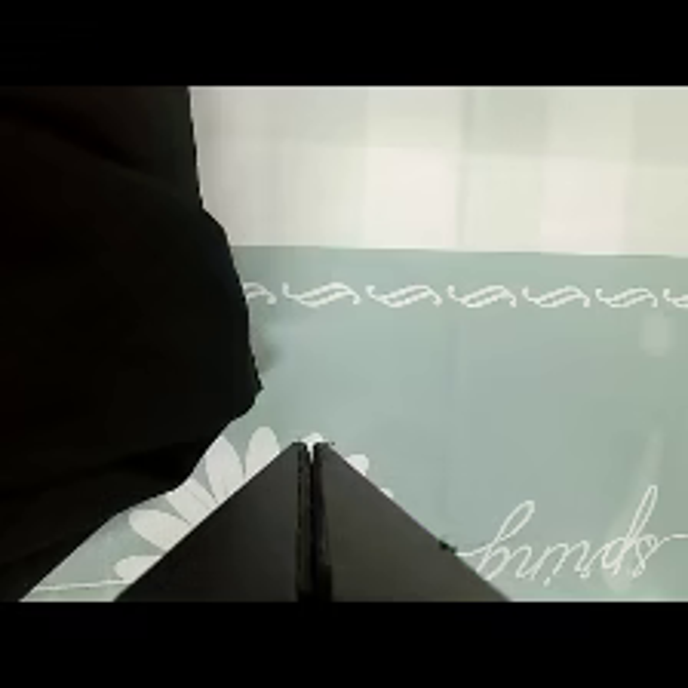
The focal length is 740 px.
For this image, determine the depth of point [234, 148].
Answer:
It's about 27.8 cm away.
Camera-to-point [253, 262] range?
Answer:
Roughly 28.8 cm from the viewpoint.
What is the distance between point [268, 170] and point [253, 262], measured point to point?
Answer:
roughly 3.6 cm
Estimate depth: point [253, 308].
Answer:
Its depth is about 29.1 cm.
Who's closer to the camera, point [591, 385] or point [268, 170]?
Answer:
That would be point [268, 170].
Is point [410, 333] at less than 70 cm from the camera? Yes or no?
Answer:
yes
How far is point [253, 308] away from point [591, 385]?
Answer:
My estimate is 15.9 cm.
